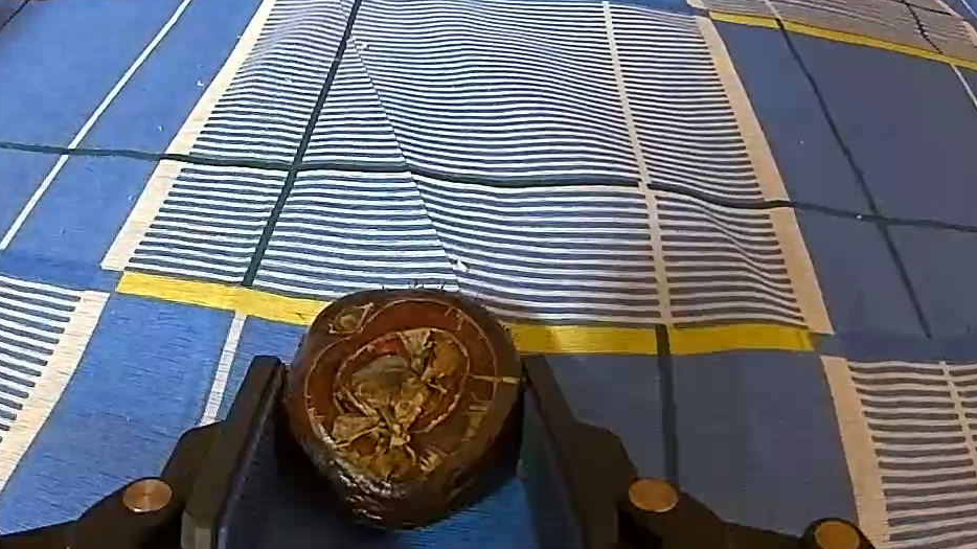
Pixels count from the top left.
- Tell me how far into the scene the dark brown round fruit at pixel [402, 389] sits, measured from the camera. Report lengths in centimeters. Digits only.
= 10.2
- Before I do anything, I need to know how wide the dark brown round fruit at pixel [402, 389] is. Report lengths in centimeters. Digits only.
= 3.8
